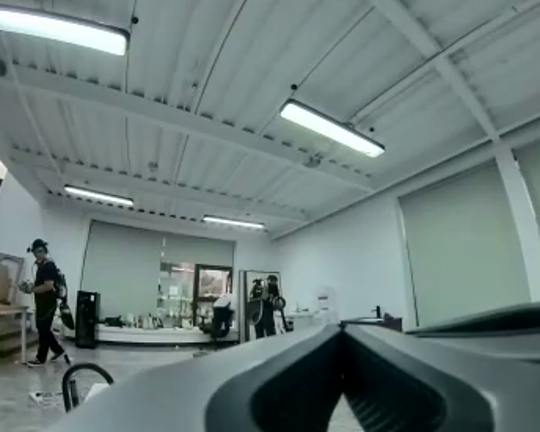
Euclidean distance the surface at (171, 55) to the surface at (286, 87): 1.0 meters
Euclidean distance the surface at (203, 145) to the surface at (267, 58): 1.5 meters
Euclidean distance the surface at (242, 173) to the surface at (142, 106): 1.7 meters
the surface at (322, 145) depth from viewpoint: 2.7 meters
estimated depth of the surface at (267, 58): 1.7 meters
